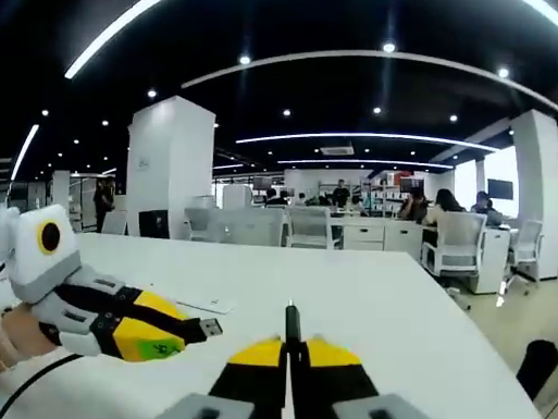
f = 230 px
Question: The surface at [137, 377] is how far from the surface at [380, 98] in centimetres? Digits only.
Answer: 436

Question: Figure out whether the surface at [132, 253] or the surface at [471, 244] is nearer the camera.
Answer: surface at [132, 253]

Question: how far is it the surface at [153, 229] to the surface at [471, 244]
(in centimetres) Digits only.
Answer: 345

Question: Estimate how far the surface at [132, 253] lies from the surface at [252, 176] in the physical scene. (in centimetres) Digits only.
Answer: 495

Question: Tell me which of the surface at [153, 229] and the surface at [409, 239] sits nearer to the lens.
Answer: surface at [409, 239]

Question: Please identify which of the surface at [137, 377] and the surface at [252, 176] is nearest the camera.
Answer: surface at [137, 377]

